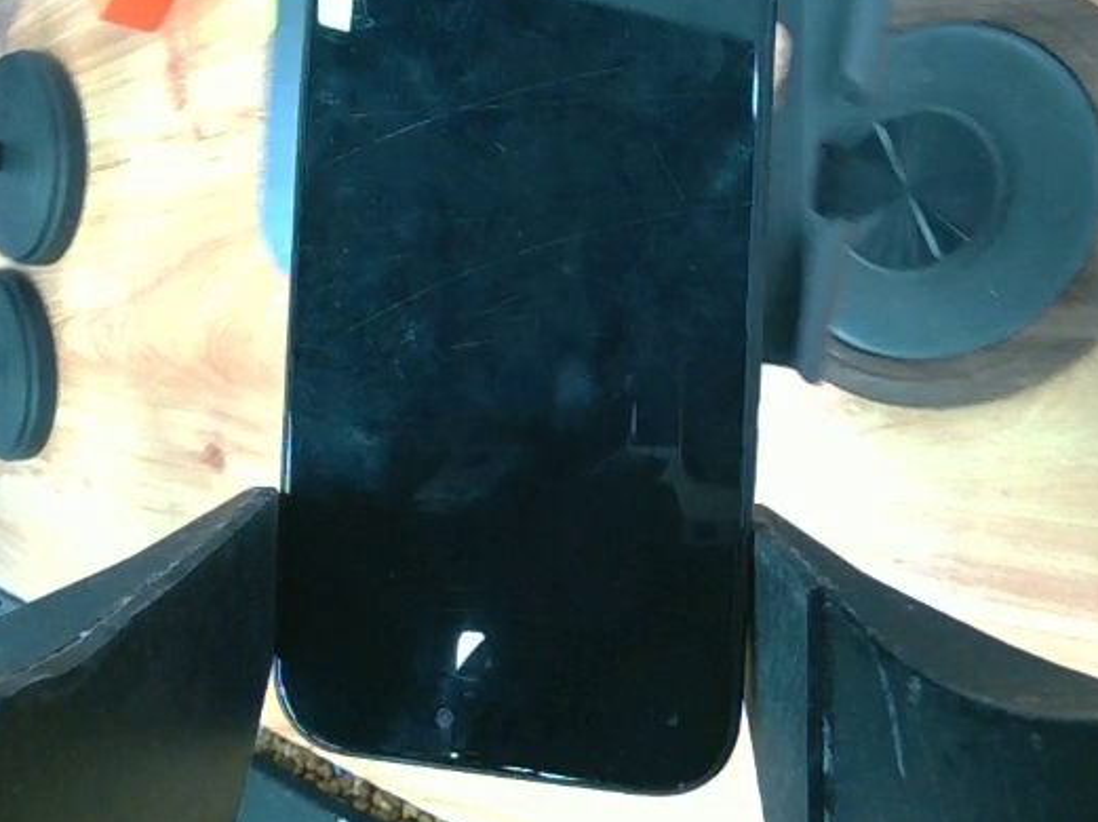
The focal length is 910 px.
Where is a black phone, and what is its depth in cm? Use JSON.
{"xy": [523, 357], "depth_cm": 12.3}
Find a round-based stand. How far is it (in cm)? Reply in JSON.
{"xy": [28, 197], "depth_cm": 46.4}
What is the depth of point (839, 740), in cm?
8.8
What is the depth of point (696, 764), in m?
0.122
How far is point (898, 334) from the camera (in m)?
0.199
